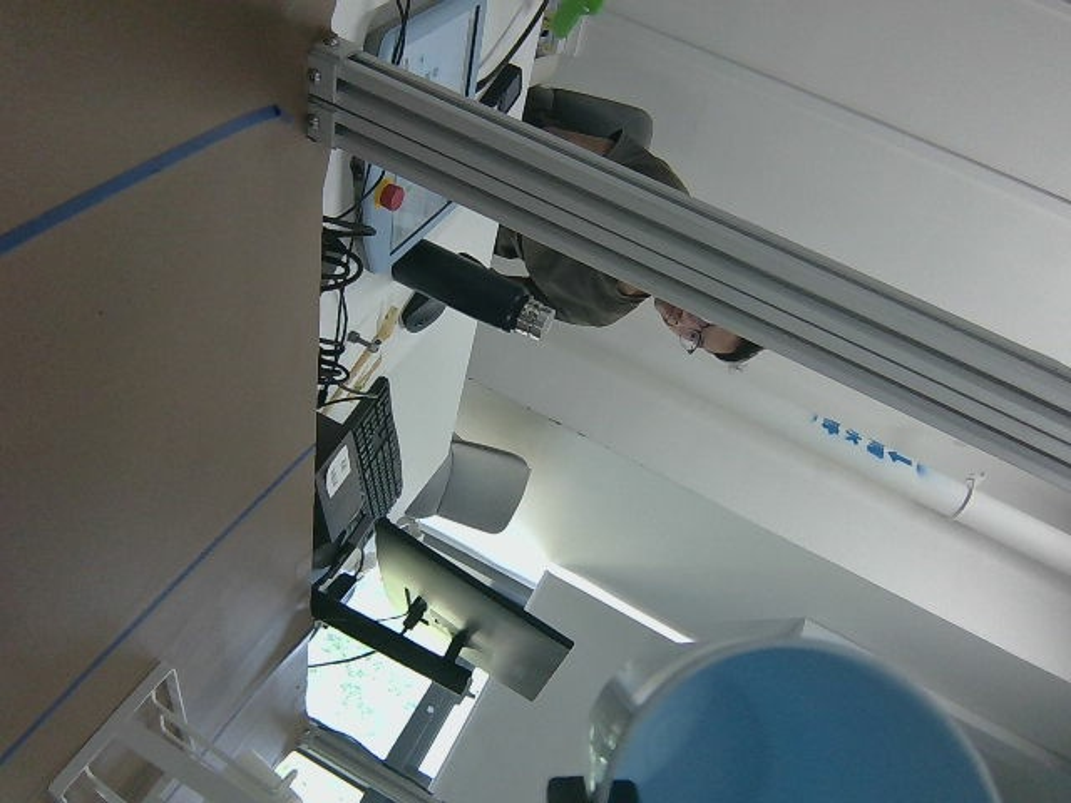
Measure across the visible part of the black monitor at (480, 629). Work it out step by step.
Real size ≈ 31.2 cm
Endpoints: (379, 563), (551, 675)
Size in the image = √((551 - 379)² + (675 - 563)²) = 205 px
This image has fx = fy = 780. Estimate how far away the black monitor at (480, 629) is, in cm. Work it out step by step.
Distance from the camera = focal length × real size / size in the image = 780 × 31.2 / 205 = 118.7 cm
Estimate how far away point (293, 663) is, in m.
1.128
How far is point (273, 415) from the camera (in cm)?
71.2
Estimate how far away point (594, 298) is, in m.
1.877
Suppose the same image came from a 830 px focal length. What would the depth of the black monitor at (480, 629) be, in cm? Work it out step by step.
Distance from the camera = focal length × real size / size in the image = 830 × 31.2 / 205 = 126.3 cm
